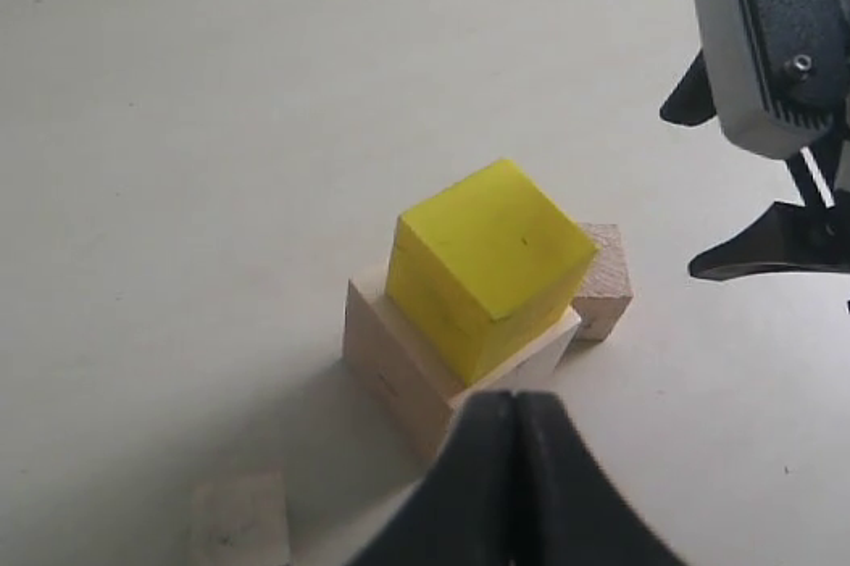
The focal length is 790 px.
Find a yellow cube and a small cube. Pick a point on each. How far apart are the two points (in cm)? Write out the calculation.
Yellow cube: pixel (489, 260), depth ≈ 31.4 cm
Small cube: pixel (604, 295), depth ≈ 42.5 cm
Gap across the image ≈ 6.2 cm
Depth gap = 42.5 - 31.4 = 11.1 cm
Straight-line distance = √(gap across the image² + depth gap²) = √(6.2² + 11.1²) = 12.7 cm
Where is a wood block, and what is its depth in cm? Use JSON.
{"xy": [237, 526], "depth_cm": 33.4}
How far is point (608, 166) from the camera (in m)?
0.549
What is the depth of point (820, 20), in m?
0.251
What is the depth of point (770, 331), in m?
0.496
